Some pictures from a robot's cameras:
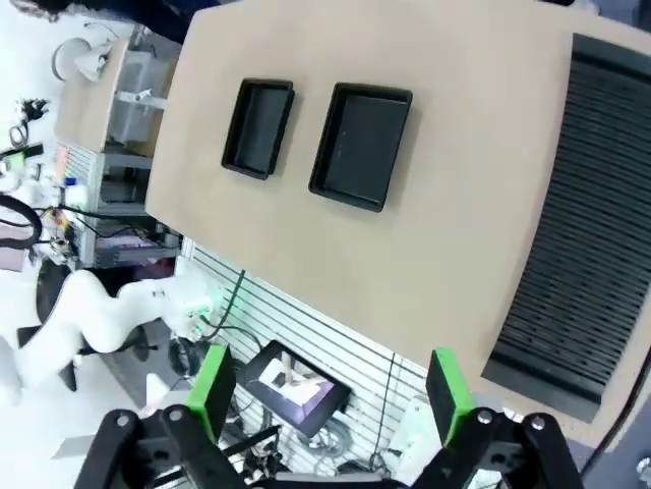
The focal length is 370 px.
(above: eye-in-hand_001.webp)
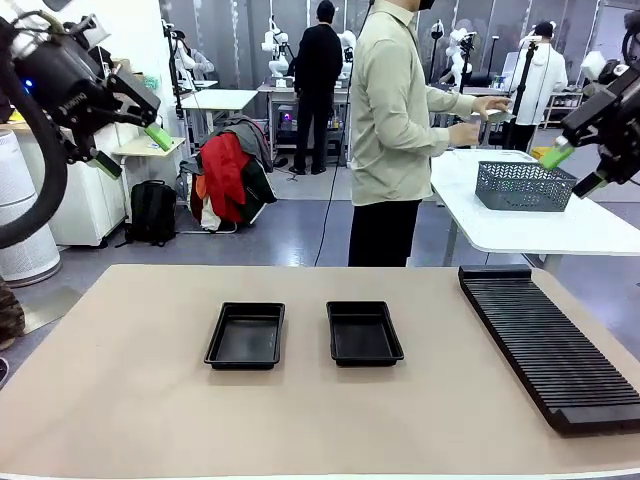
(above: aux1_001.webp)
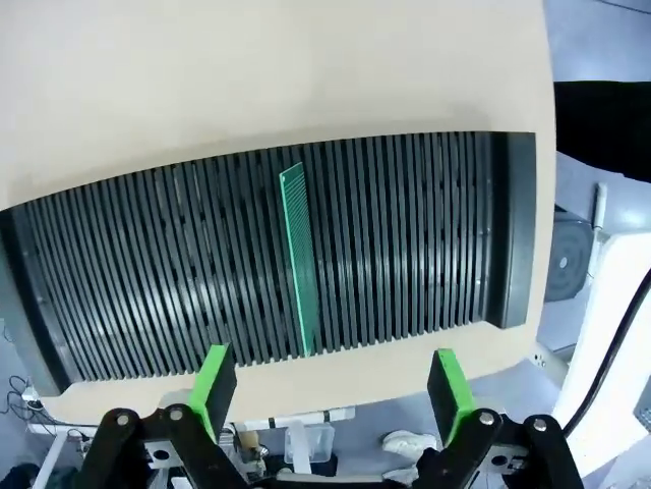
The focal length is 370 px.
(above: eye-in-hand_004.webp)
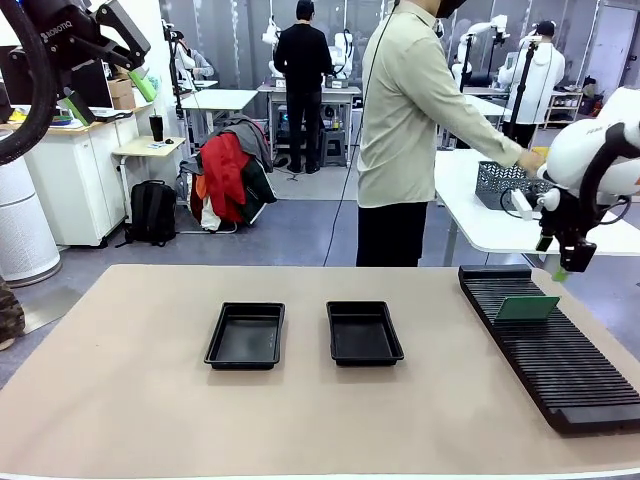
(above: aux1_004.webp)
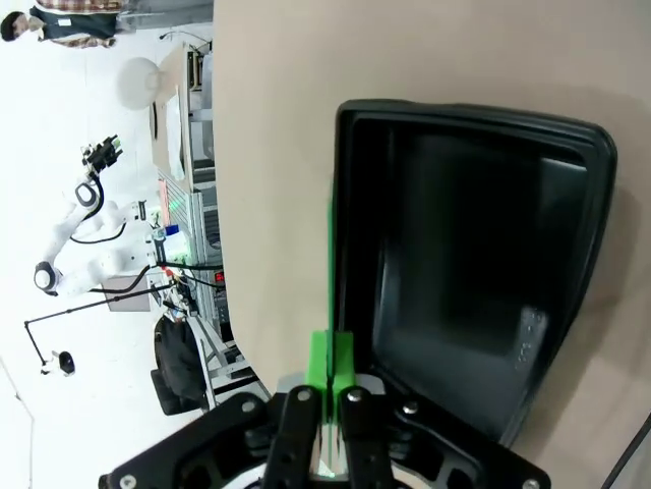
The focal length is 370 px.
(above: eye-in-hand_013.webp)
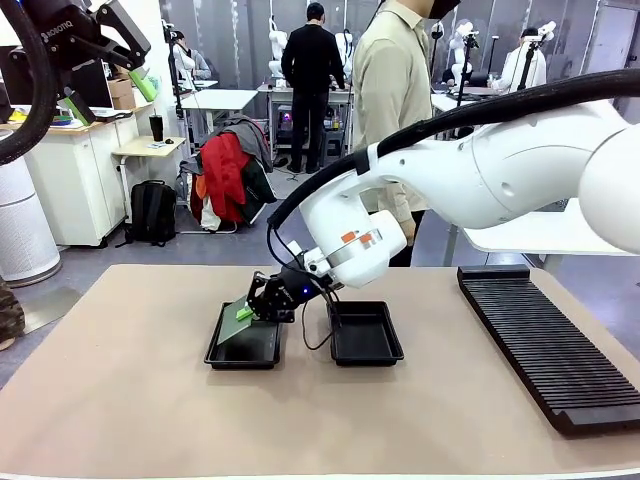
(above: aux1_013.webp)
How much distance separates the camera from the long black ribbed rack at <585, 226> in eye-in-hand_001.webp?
Around 37.6 centimeters.

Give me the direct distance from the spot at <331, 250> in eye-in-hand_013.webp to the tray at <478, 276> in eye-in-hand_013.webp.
Around 8.1 centimeters.

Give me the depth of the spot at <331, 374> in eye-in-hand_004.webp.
Around 34.4 centimeters.

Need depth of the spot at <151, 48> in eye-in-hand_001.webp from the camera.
Around 251.9 centimeters.

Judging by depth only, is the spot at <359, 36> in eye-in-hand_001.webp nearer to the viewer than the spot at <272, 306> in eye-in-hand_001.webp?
Yes.

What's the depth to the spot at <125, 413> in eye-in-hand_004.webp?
Around 8.7 centimeters.

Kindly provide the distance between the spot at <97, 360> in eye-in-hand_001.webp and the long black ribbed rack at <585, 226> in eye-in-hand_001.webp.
Around 381.9 centimeters.

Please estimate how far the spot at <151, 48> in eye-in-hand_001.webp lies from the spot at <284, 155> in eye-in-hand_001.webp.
Around 280.6 centimeters.

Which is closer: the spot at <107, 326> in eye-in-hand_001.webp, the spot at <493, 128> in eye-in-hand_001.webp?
The spot at <493, 128> in eye-in-hand_001.webp.

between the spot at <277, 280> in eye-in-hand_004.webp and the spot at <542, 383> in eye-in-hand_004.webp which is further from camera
The spot at <542, 383> in eye-in-hand_004.webp.

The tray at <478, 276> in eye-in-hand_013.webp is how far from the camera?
Around 16.4 centimeters.

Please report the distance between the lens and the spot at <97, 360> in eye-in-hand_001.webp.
Around 298.8 centimeters.

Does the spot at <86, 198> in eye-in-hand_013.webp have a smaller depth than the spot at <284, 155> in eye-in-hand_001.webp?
No.

